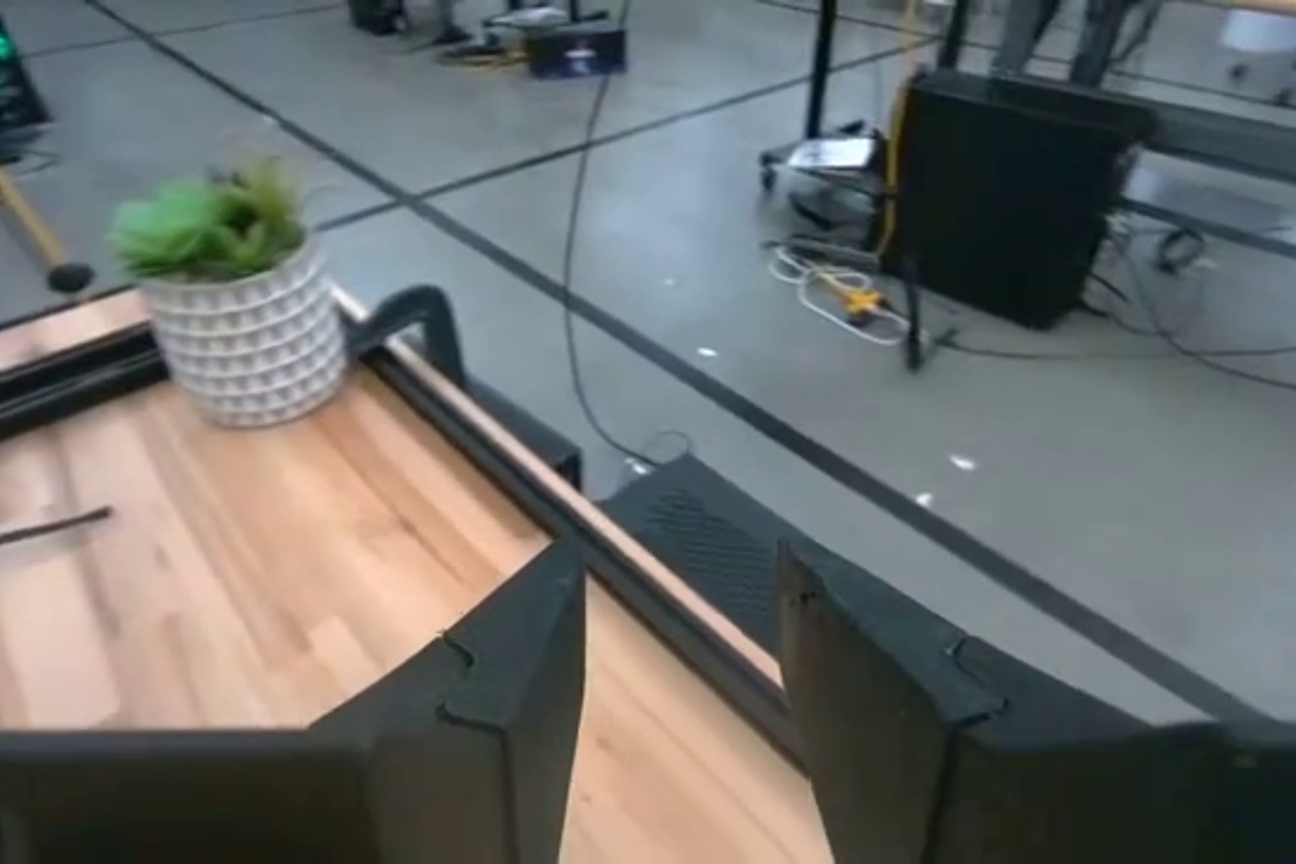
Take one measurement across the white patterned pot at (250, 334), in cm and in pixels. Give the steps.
True size ≈ 12.7 cm
Edges: (168, 363), (337, 319)
Size in pixels = √((337 − 168)² + (363 − 319)²) = 175 px
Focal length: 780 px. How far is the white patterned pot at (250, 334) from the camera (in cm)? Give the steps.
Distance = focal length × true size / size in pixels = 780 × 12.7 / 175 = 56.6 cm
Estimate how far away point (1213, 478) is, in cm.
175.3
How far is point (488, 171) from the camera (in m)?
3.26
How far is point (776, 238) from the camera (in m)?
2.73
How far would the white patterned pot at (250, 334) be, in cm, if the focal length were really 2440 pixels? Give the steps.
Distance = focal length × true size / size in pixels = 2440 × 12.7 / 175 = 177.1 cm
